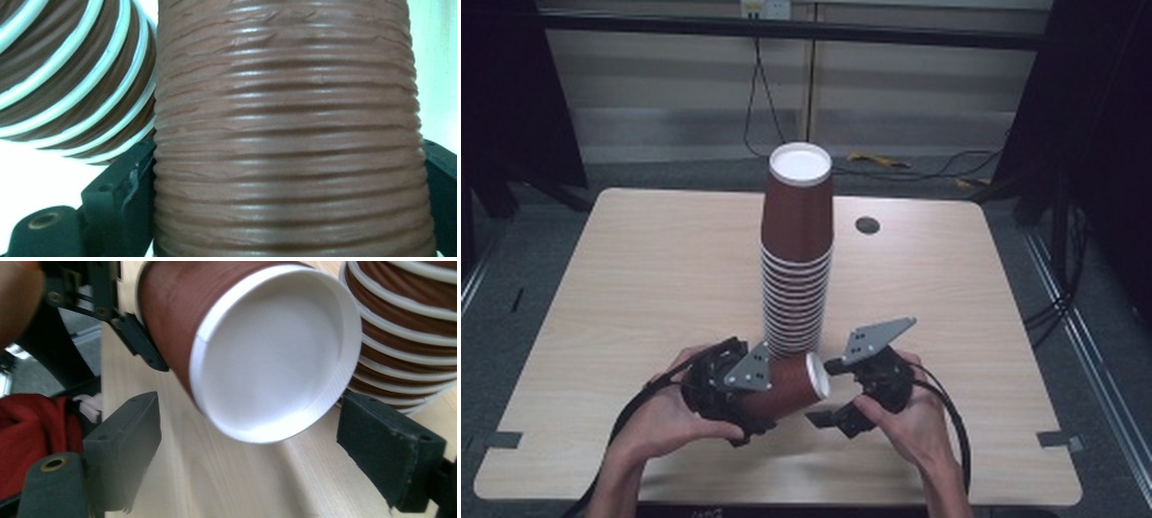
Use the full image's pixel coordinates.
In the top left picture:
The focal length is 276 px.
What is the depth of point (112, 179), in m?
0.067
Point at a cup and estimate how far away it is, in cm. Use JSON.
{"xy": [290, 143], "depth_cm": 5.5}
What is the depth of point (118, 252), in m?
0.067
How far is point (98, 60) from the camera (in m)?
0.099
